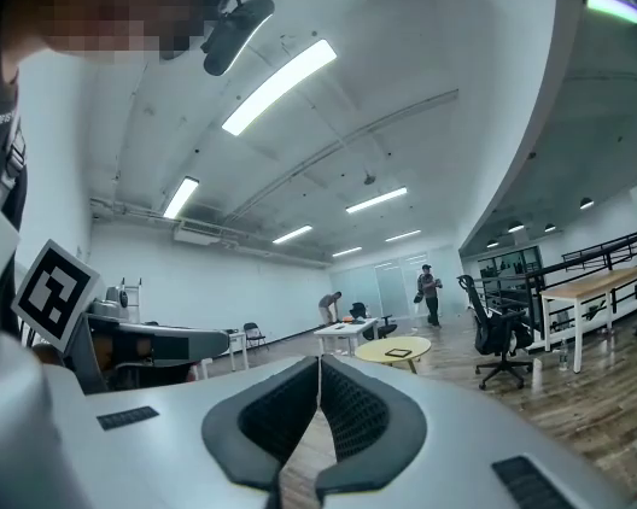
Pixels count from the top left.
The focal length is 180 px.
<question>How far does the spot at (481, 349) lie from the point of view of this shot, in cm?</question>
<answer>130.8 centimetres.</answer>
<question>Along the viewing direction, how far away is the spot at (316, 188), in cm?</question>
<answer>418.2 centimetres.</answer>
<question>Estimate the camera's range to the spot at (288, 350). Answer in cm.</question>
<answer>424.7 centimetres.</answer>
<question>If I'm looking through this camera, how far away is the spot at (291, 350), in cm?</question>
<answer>421.2 centimetres.</answer>
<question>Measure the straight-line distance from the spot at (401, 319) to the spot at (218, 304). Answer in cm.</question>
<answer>589.0 centimetres.</answer>
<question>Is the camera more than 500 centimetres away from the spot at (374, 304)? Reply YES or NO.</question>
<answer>YES.</answer>
